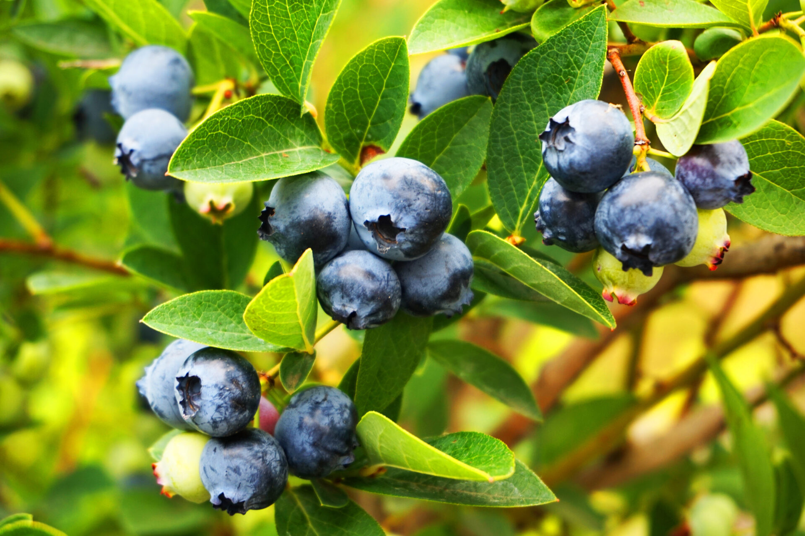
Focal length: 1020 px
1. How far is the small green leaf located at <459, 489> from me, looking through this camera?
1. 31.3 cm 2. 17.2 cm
2. 17.2 cm
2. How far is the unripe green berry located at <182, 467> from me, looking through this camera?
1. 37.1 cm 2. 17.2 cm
2. 17.2 cm
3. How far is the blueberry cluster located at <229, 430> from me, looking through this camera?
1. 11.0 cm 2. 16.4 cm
2. 16.4 cm
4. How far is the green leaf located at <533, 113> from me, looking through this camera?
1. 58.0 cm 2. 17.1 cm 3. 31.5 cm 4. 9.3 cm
2. 17.1 cm
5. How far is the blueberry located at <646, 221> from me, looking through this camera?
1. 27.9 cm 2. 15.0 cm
2. 15.0 cm
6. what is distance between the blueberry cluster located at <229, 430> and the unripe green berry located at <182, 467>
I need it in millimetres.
14 mm
